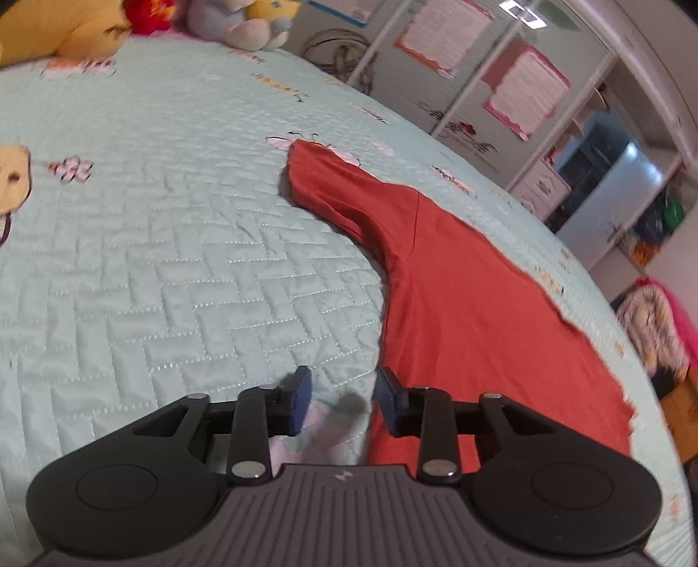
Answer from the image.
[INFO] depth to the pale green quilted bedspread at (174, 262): 0.160 metres
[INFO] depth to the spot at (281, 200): 0.256 metres
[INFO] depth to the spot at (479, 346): 0.260 metres
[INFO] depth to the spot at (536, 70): 1.518 metres
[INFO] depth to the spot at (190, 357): 0.132 metres
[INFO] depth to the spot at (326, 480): 0.061 metres
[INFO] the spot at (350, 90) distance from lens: 1.016 metres
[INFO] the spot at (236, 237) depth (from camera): 0.199 metres
